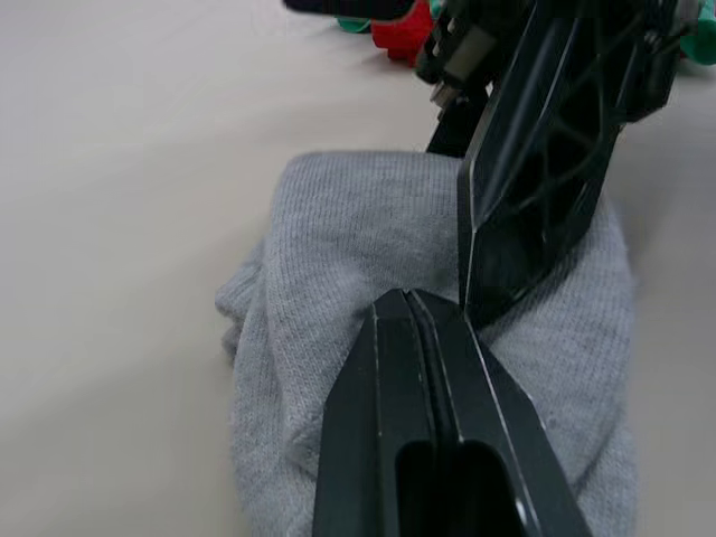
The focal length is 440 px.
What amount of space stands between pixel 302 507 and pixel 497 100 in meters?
0.089

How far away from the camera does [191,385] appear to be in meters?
0.106

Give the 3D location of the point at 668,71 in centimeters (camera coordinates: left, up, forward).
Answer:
(-7.8, 4.9, 10.8)

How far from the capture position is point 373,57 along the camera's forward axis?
0.281m

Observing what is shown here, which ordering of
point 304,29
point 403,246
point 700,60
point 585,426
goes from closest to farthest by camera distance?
point 585,426 < point 403,246 < point 700,60 < point 304,29

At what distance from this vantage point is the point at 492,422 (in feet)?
0.197

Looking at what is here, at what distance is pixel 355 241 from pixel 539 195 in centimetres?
4.2

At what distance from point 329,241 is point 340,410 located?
49 millimetres

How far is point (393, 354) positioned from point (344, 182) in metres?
0.058

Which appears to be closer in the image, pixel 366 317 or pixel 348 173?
pixel 366 317

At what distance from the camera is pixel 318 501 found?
0.054 metres

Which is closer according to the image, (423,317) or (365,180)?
(423,317)

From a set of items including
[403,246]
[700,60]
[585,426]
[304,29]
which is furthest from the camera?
[304,29]

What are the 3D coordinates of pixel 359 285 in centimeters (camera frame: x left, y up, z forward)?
(0.0, -0.4, 10.0)

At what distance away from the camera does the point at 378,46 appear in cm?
27.7

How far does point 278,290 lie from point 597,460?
7.1 cm

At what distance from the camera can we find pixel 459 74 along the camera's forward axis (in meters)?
0.130

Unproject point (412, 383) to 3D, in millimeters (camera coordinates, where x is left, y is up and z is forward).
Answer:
(-8, -17, 65)

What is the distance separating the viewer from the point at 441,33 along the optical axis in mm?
131

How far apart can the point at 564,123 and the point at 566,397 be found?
0.189 ft

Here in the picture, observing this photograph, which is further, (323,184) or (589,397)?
(323,184)

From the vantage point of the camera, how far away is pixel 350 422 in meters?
0.062

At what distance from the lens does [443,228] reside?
107mm
